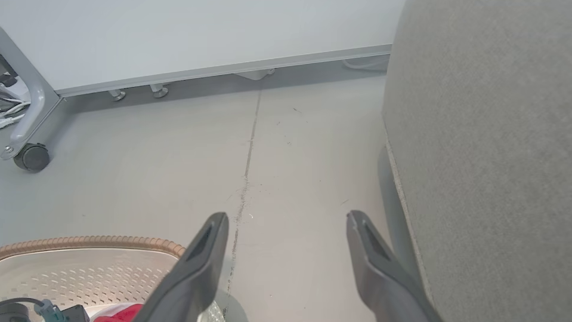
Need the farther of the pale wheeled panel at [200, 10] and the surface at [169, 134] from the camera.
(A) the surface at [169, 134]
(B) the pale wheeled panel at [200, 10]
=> A
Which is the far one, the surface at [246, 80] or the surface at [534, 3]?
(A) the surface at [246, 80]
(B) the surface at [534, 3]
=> A
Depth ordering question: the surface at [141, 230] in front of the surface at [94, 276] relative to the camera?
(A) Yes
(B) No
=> B
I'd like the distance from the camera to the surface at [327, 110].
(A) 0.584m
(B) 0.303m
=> A
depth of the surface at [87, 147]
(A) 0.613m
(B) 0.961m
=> A
